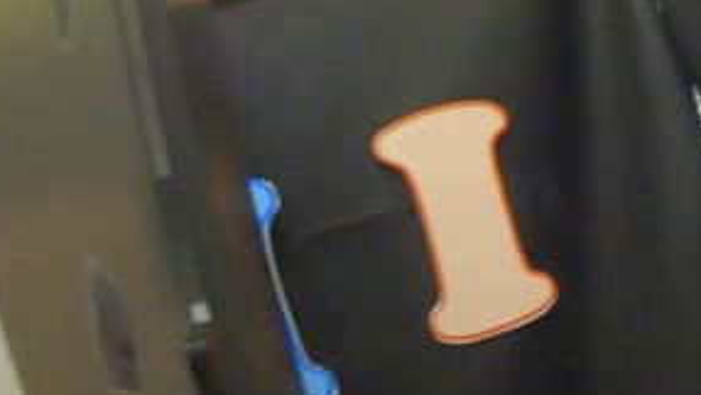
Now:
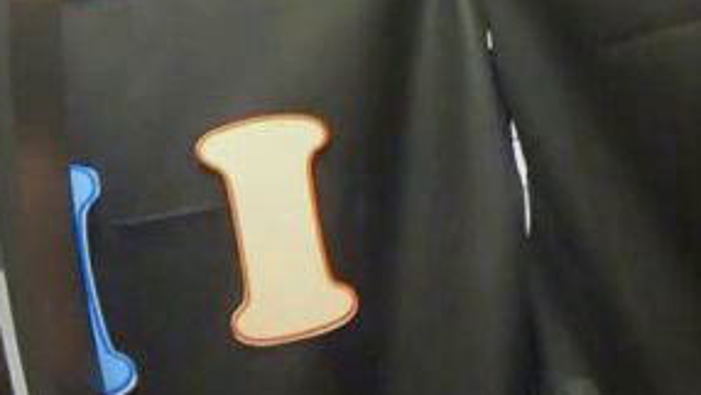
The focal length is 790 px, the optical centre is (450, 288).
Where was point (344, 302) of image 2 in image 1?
[542, 291]
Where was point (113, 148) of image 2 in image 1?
[286, 155]
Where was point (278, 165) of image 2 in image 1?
[459, 155]
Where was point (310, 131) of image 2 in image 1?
[487, 117]
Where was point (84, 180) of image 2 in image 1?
[263, 193]
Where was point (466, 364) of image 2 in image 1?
[672, 344]
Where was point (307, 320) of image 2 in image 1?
[506, 312]
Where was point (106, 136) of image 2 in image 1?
[277, 143]
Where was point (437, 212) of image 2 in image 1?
[628, 189]
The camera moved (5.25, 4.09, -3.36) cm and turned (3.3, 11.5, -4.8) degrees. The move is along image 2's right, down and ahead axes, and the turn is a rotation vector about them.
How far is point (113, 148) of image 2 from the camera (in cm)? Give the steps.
Match in image 1: (286, 155)
Lens distortion: too large to triangulate
Depth ≈ 87.0 cm
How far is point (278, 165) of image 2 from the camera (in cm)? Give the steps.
Match in image 1: (459, 155)
Lens distortion: too large to triangulate
Depth ≈ 96.7 cm
